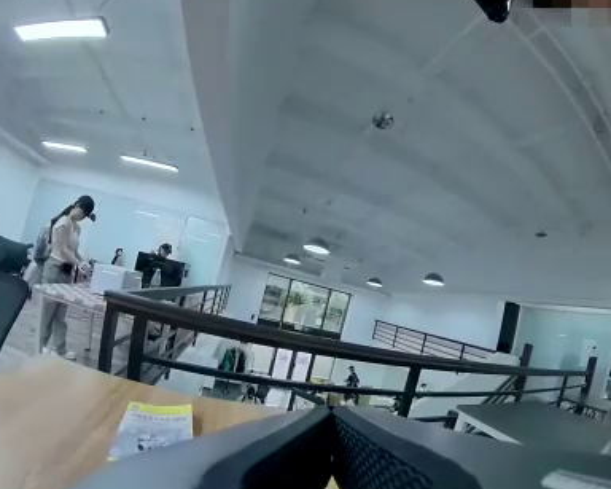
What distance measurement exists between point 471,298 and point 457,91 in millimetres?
5224

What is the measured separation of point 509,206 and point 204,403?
5190 millimetres

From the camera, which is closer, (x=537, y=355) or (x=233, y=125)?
(x=233, y=125)

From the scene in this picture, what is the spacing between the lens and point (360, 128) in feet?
10.916

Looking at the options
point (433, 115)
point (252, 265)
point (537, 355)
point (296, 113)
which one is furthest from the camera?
point (252, 265)

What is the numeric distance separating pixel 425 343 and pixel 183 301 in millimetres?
6183

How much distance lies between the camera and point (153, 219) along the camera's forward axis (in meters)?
4.909

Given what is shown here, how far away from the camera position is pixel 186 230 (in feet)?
16.910

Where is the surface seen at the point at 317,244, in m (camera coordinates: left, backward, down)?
(-0.229, -4.698, -0.005)

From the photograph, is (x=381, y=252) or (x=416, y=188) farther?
(x=381, y=252)

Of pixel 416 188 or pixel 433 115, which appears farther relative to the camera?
pixel 416 188

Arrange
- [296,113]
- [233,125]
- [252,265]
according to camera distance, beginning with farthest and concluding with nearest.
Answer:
[252,265]
[296,113]
[233,125]

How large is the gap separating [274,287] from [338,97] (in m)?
5.499

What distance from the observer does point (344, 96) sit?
2865 mm

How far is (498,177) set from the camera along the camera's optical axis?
3.107 metres

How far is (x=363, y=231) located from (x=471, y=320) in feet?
12.664

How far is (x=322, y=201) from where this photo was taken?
585.4 centimetres

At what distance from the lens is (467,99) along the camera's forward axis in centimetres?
222.2

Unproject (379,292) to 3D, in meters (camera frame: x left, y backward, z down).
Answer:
(-2.288, -7.082, 1.443)

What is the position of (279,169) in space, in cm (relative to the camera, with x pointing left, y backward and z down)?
(55.2, -505.9, -156.7)

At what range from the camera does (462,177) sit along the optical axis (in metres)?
3.493

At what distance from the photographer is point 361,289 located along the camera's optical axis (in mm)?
7075

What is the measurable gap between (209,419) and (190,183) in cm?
551.8
